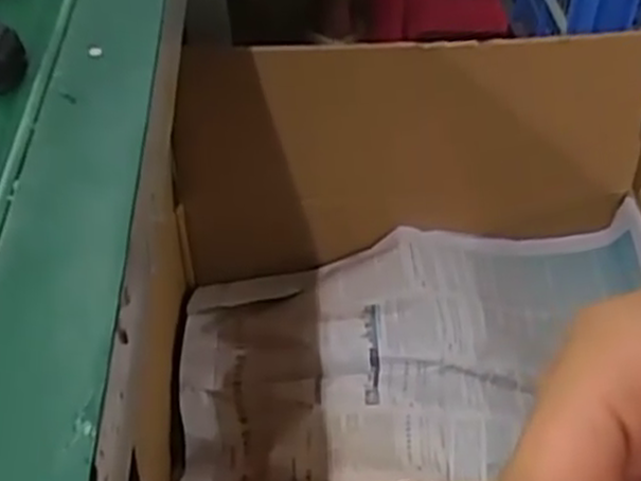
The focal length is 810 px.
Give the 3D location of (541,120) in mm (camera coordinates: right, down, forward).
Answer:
(223, -119, 821)

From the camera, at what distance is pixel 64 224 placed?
0.340 m

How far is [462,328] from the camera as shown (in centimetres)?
81.5

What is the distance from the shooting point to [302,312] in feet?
2.817

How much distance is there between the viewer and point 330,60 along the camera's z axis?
0.767m

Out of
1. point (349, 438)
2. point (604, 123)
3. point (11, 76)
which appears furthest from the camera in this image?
point (604, 123)

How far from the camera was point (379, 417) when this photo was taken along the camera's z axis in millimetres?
754

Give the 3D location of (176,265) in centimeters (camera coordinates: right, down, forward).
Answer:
(-14.7, 2.7, 84.6)

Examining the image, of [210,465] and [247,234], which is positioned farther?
[247,234]

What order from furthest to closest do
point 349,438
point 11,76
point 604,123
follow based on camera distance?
point 604,123, point 349,438, point 11,76

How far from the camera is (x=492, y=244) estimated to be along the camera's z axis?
906mm

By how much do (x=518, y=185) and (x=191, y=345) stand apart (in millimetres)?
384

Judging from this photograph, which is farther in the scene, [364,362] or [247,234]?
[247,234]

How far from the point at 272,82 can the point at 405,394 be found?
1.048ft

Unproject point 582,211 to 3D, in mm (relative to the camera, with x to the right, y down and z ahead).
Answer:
(288, -31, 887)

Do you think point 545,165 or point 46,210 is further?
point 545,165

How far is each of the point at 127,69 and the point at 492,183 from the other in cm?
51.2

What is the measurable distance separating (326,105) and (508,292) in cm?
28.0

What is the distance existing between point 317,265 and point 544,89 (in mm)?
311

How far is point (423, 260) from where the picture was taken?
2.879 feet

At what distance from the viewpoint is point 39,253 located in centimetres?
33.0

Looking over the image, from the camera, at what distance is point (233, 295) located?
892 millimetres

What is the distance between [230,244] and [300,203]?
91mm
